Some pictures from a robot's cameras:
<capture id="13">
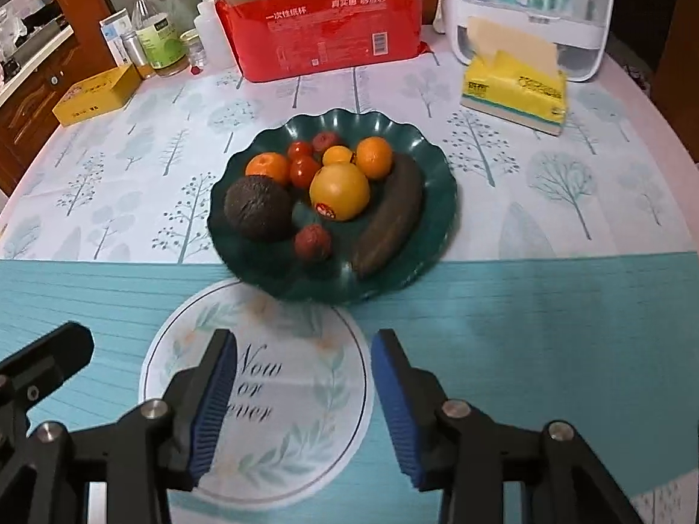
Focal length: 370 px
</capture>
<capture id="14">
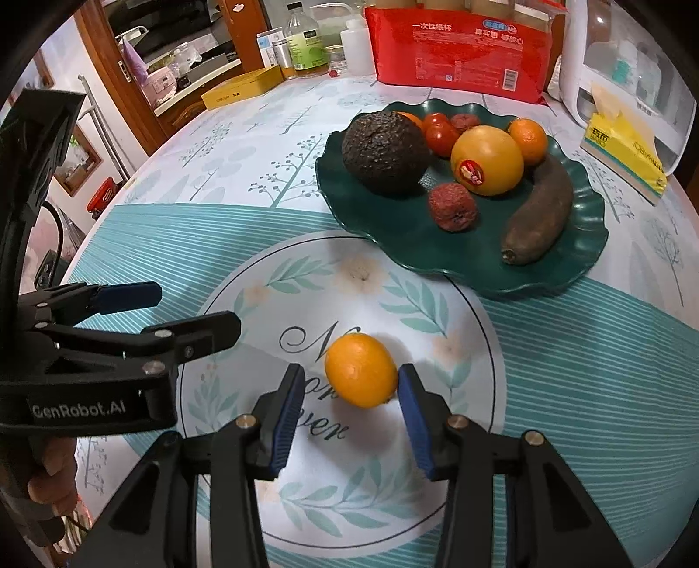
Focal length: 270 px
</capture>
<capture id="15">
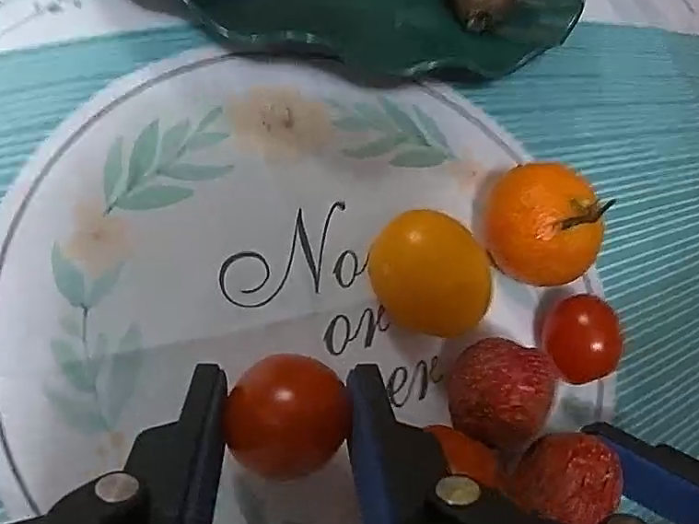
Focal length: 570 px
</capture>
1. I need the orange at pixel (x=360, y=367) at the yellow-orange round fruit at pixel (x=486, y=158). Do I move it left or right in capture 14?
Right
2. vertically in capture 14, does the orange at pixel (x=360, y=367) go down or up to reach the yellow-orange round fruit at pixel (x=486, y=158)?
Up
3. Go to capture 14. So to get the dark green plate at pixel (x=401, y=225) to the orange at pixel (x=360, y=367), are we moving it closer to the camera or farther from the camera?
Closer
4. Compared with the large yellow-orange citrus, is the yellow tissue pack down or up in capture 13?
Up
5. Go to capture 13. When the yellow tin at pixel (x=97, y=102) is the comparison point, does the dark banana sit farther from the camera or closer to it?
Closer
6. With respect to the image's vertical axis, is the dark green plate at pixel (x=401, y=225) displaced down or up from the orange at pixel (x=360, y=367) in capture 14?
Up
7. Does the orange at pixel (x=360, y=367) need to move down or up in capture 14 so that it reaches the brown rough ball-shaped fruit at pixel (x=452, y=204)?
Up
